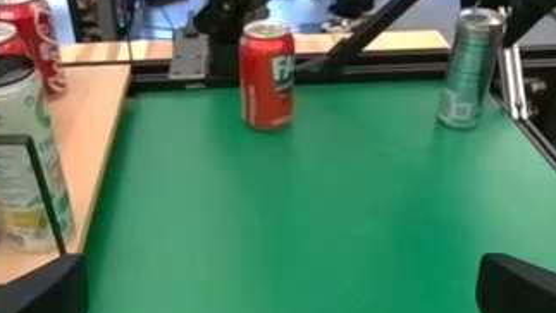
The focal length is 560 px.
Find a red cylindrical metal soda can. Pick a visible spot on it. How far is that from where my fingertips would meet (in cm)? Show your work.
Where the fingertips would meet: at (284, 279), depth ≈ 11.0 cm
Red cylindrical metal soda can: at (267, 47), depth ≈ 63.6 cm
Forward = object depth − fingertip depth = 63.6 − 11.0 = 52.6 cm
Right of the fingertips ≈ 3.0 cm
Down from the fingertips ≈ -17.3 cm
Straight-line distance = √(forward² + right² + down²) = √(52.6² + 3.0² + (-17.3)²) = 55.5 cm
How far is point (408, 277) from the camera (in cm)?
49.6
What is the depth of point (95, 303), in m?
0.487
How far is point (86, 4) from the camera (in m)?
2.706
